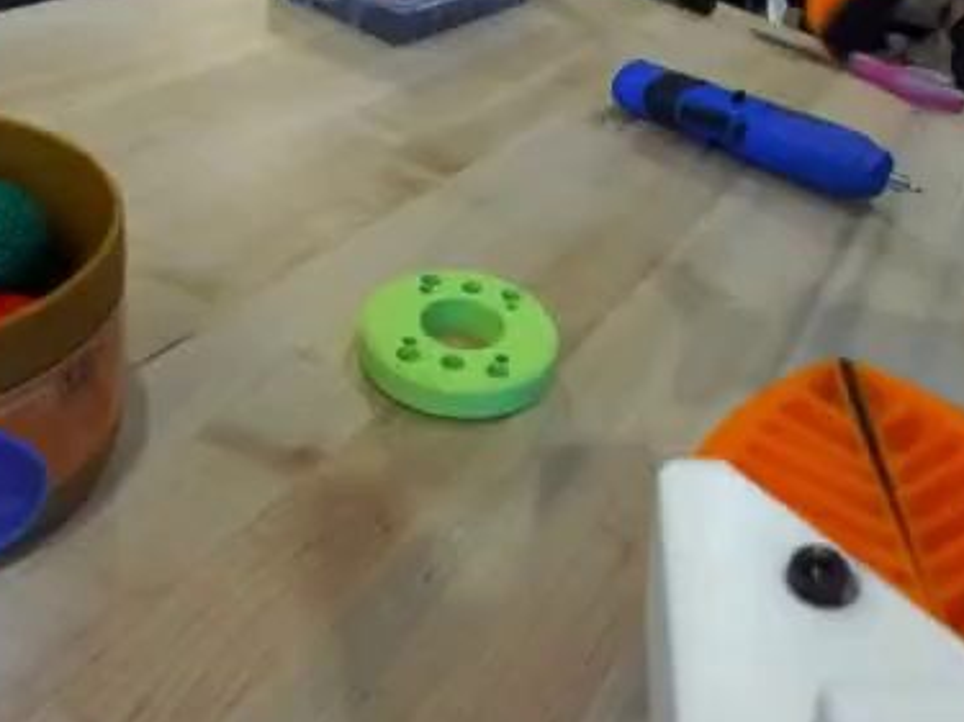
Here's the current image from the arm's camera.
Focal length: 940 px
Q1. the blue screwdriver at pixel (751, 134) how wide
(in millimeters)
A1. Looks like 46 mm.

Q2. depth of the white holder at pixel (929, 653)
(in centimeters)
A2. Estimated at 10.1 cm.

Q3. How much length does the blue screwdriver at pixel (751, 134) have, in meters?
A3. Around 0.209 m long.

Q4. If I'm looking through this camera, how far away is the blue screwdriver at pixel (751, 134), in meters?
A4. Close to 0.649 m.

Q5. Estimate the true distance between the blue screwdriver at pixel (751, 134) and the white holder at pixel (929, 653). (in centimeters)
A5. Around 58.1 cm, point to point.

